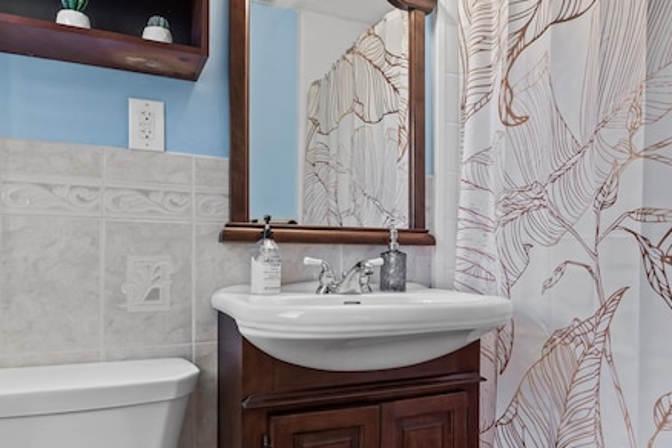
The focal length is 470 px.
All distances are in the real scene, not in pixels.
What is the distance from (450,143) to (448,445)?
933 mm

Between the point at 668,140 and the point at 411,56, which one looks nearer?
the point at 668,140

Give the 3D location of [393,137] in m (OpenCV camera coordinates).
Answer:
(0.19, -0.27, 1.53)

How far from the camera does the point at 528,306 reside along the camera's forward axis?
45.6 inches

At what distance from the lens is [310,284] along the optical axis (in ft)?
4.36

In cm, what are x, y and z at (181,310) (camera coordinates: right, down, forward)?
(-40, 23, 121)

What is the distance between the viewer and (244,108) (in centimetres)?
129

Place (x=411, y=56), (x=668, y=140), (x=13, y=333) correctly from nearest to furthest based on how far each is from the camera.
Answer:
1. (x=668, y=140)
2. (x=13, y=333)
3. (x=411, y=56)

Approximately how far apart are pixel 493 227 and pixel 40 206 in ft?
3.80

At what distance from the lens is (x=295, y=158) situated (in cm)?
136

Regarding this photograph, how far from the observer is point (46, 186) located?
1120mm

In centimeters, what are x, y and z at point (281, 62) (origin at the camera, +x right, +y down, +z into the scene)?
(-15, -45, 137)

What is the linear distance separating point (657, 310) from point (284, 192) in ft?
3.02

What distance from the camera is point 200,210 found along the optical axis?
1.25 meters

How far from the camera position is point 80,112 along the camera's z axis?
3.84ft

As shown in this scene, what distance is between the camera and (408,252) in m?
1.49

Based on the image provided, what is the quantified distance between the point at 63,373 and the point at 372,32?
4.15 ft

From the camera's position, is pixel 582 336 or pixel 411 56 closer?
pixel 582 336

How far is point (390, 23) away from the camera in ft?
5.04

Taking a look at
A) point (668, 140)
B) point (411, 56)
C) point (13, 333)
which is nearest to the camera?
point (668, 140)

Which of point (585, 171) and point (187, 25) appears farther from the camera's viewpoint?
point (187, 25)

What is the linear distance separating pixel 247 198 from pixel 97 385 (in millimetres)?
586

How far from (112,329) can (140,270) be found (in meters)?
0.16
